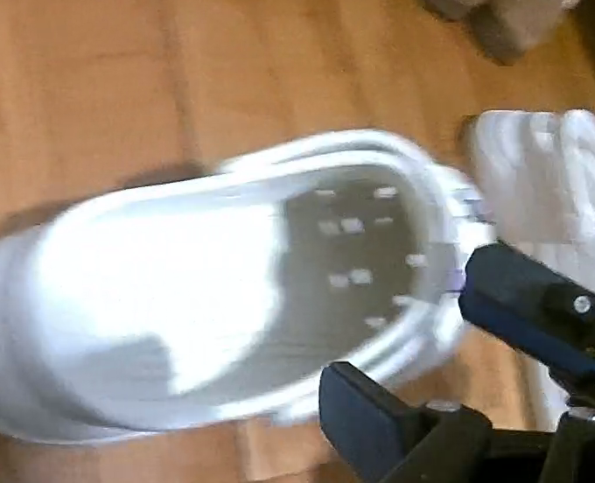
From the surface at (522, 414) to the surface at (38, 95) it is 36.4 cm.
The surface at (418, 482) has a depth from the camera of 8.0 cm.
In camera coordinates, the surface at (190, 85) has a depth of 32.7 cm.
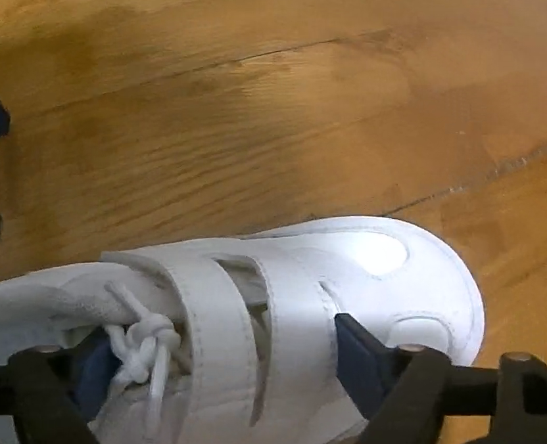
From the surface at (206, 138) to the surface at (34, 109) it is 12.0 cm.
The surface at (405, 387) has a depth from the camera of 8.2 cm.
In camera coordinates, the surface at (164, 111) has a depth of 30.5 cm.
